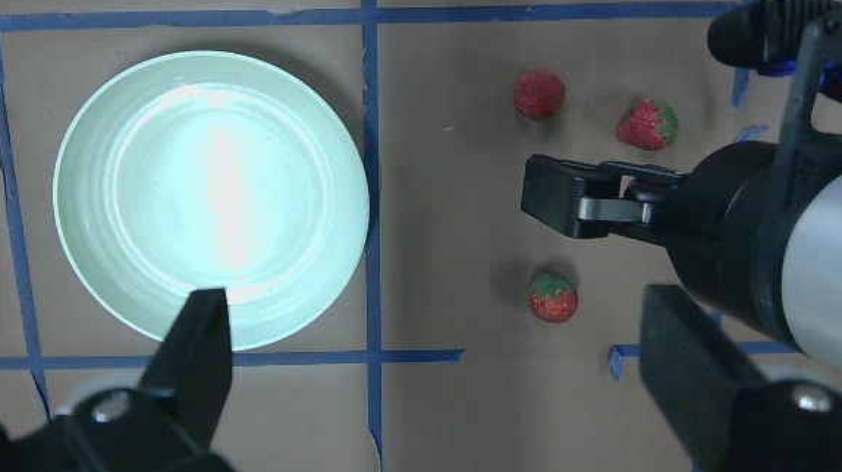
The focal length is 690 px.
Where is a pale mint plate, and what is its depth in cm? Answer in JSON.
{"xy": [207, 172], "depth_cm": 44.4}
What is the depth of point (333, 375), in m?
0.484
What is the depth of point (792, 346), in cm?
23.2
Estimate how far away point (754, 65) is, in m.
0.259
